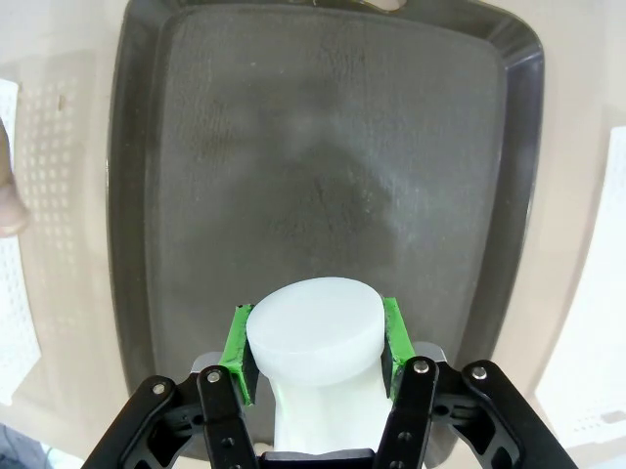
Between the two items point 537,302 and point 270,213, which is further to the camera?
point 537,302

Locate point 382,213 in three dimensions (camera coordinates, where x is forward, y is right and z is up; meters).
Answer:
(0.235, 0.046, 0.019)

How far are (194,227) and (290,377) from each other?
5.96 inches

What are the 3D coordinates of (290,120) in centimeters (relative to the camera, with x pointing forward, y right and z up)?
(21.8, -1.5, 7.8)

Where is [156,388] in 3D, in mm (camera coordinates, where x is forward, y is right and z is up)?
(98, -49, -46)

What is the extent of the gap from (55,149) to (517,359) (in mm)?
436

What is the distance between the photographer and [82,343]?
268mm

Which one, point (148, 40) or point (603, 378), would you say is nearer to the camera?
point (148, 40)

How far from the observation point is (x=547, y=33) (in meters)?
0.20

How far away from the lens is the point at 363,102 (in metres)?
0.21

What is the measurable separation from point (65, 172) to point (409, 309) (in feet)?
0.94

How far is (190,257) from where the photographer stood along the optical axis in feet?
0.79

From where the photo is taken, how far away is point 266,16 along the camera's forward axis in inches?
7.79

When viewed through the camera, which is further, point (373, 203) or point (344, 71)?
point (373, 203)

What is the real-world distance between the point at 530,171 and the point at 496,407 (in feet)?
0.61

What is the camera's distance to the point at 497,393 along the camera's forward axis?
84 mm

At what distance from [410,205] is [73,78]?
10.64 inches

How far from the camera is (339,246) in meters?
0.24

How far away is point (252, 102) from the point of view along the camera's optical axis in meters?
0.21

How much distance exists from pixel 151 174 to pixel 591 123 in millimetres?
348

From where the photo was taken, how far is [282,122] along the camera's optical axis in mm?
218
